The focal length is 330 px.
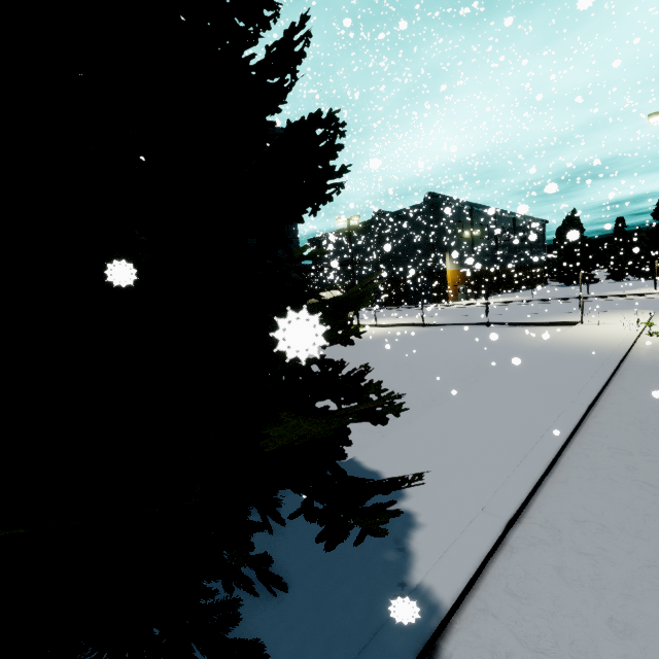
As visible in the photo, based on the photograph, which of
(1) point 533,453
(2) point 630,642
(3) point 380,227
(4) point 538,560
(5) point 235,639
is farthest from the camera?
(3) point 380,227

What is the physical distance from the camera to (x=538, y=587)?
11.5 ft

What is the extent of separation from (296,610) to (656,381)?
1102 cm

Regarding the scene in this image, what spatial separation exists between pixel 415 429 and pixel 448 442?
2.86 feet

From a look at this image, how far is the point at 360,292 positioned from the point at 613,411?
7.71 metres

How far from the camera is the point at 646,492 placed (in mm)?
4758

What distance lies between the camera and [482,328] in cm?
2198

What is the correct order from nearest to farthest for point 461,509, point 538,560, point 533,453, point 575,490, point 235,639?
point 235,639 < point 538,560 < point 461,509 < point 575,490 < point 533,453

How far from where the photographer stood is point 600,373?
9.69m

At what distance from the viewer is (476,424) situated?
23.9 feet

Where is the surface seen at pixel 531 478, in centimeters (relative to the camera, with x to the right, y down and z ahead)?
(313, 230, 510)

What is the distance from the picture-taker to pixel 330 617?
10.7ft

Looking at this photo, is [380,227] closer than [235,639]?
No

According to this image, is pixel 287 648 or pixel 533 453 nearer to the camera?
pixel 287 648

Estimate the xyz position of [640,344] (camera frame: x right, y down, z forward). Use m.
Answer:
(12.56, 0.60, 13.29)

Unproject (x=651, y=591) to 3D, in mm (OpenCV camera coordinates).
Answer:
(3239, 2638, 3316)

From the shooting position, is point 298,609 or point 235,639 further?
point 298,609

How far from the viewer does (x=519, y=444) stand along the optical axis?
623 centimetres

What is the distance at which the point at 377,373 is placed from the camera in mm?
13336

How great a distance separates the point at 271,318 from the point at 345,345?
154cm

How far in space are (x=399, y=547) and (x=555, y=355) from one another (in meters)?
11.4

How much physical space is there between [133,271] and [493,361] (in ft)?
40.4

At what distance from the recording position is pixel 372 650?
2.89m
